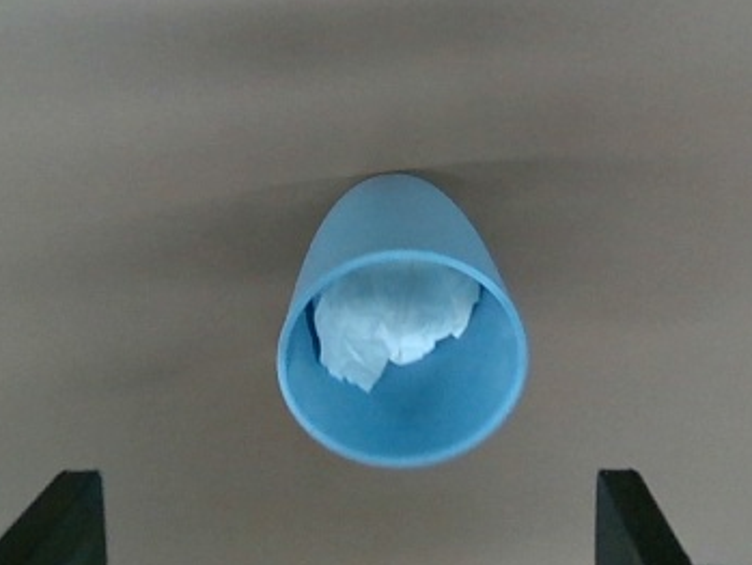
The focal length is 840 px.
finger-to-wad located at (397,322) gap (meters)	0.151
